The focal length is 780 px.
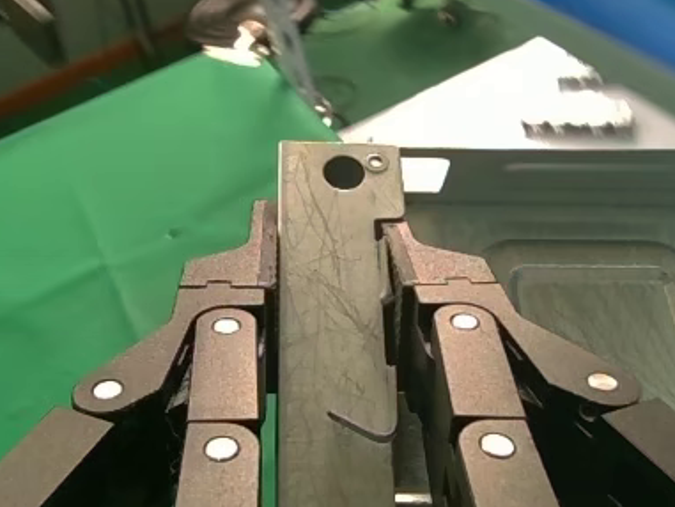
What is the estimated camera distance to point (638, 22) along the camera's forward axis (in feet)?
1.14

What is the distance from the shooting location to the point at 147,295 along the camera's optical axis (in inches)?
28.43

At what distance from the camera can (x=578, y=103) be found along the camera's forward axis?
0.89m

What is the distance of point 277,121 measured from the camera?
887 mm

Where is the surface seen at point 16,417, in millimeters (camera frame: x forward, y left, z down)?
(656, 277, 142)

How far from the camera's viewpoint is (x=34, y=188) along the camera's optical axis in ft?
2.89

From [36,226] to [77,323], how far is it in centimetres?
17.6

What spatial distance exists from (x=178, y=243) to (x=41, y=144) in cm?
30.8

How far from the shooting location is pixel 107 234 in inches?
31.37

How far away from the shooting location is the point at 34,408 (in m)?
0.65

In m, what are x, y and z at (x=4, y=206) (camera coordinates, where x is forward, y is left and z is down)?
(0.869, 0.386, -0.054)

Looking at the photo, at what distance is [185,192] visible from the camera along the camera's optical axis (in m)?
0.82

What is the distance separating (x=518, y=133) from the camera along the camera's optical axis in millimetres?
865

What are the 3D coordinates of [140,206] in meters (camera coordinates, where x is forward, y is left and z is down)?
(0.819, 0.212, -0.051)
